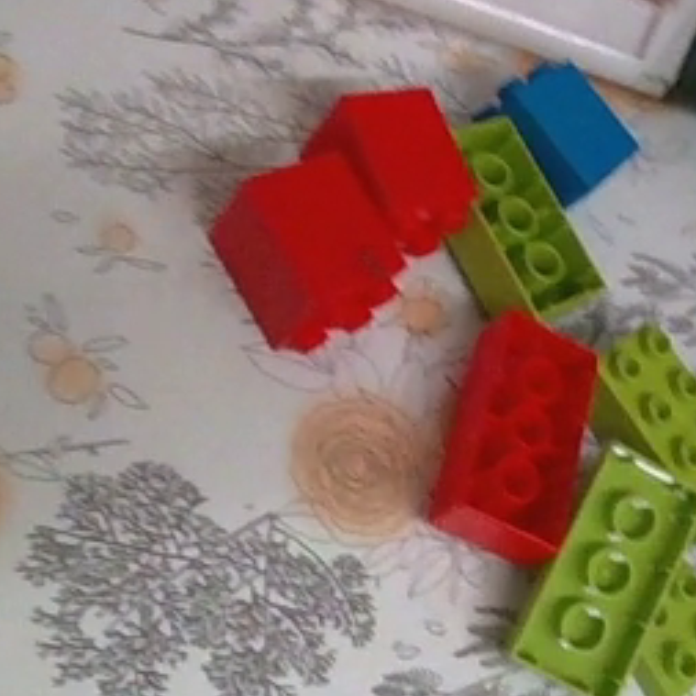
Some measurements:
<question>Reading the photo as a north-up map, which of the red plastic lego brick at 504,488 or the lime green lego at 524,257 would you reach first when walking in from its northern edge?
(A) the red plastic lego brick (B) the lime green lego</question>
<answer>B</answer>
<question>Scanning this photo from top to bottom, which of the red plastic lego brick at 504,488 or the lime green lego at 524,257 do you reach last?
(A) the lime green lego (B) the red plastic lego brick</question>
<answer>B</answer>
